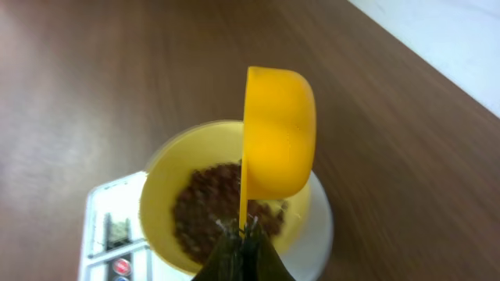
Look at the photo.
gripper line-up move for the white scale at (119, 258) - 11.0 centimeters left, then 11.0 centimeters down
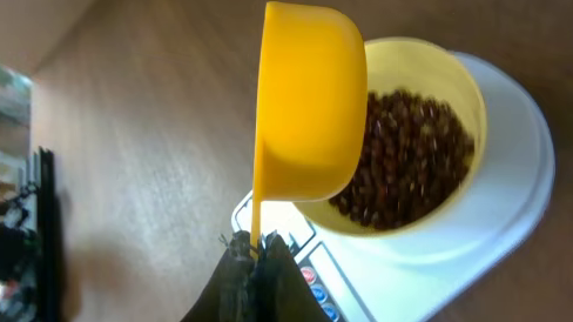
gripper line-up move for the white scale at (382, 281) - 7.1 centimeters right, then 11.8 centimeters down
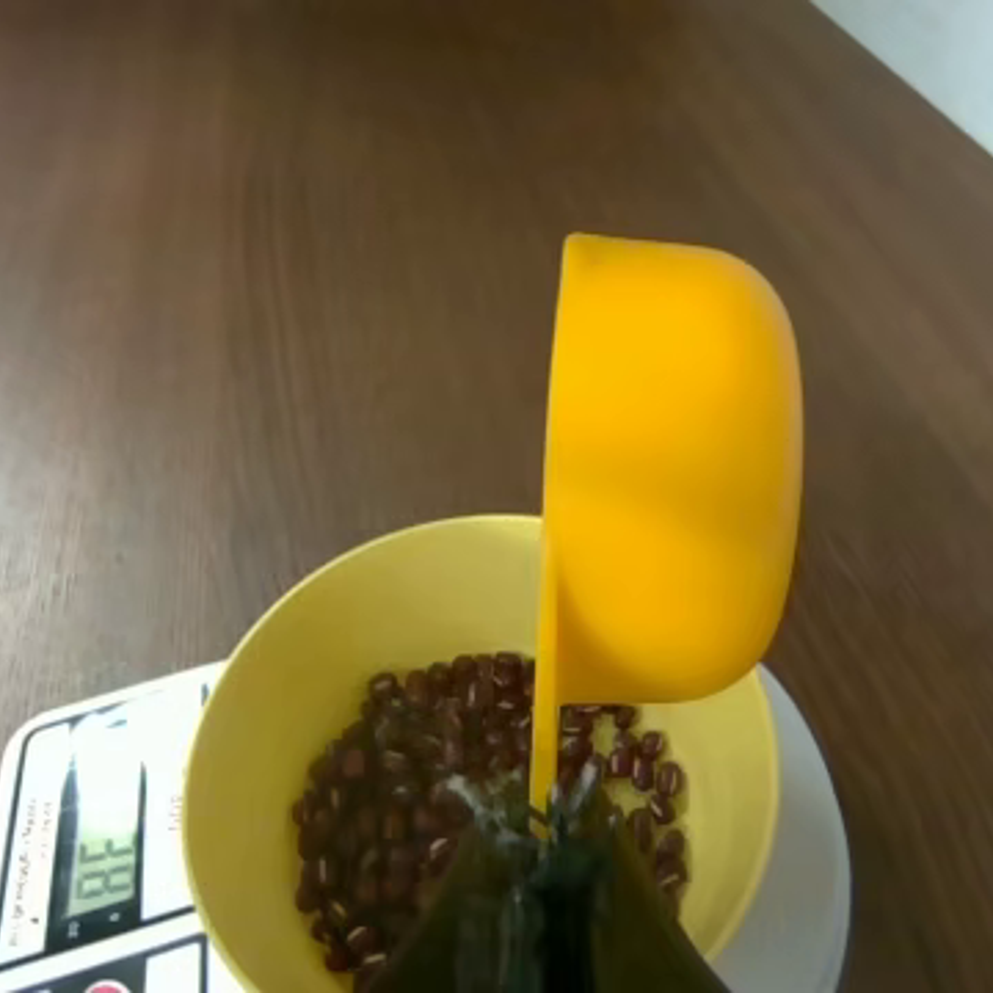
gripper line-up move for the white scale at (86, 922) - 11.9 centimeters left, then 11.9 centimeters down
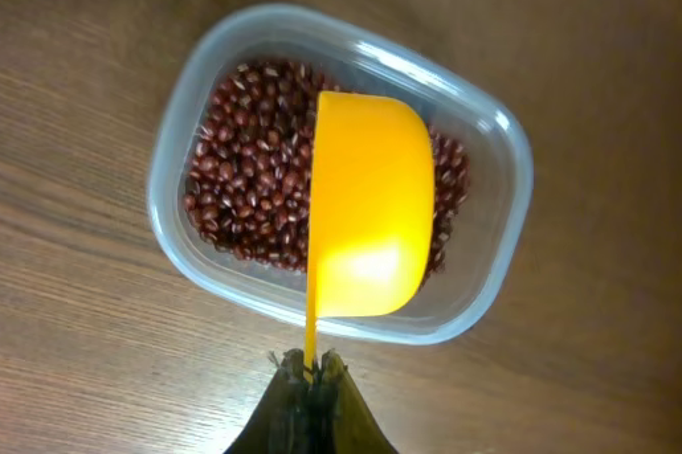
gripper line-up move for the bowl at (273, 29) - 1.8 centimeters left, then 6.7 centimeters up
